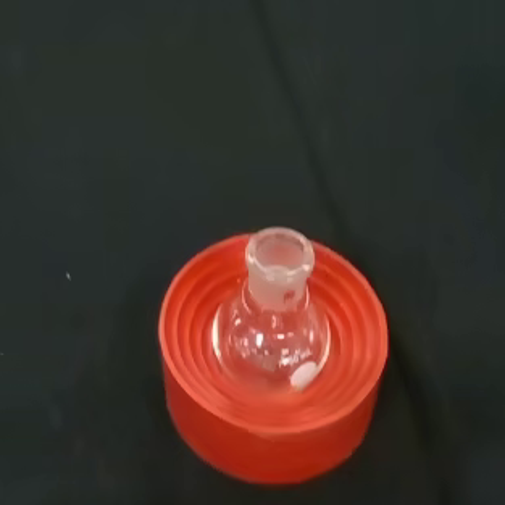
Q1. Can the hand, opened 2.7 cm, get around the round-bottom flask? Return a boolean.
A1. false

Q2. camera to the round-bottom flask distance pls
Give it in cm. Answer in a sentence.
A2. The round-bottom flask lies at roughly 40.1 cm from the camera.

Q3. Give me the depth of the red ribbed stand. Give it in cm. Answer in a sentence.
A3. In camera coordinates, the red ribbed stand has a depth of 40.6 cm.

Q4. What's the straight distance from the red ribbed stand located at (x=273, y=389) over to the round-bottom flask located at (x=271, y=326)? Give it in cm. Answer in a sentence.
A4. From the red ribbed stand to the round-bottom flask it is 2.7 cm.

